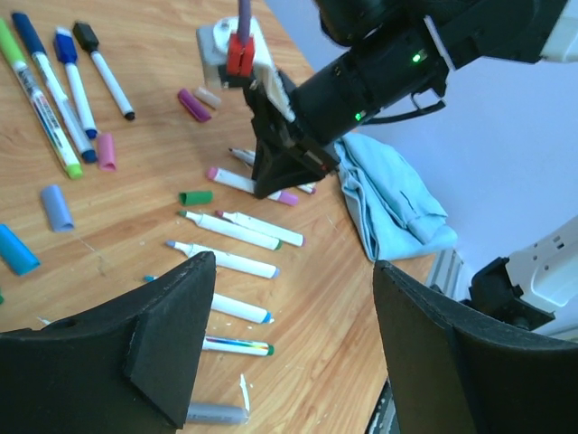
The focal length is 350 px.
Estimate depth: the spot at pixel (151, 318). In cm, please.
Around 8.5 centimetres
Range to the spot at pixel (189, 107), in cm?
Around 38.2 centimetres
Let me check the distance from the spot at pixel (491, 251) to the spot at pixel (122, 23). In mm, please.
Around 754 millimetres
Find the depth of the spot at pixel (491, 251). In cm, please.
Around 73.6 centimetres
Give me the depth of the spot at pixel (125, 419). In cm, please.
Around 7.7 centimetres
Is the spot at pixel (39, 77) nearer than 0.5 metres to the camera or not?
Yep
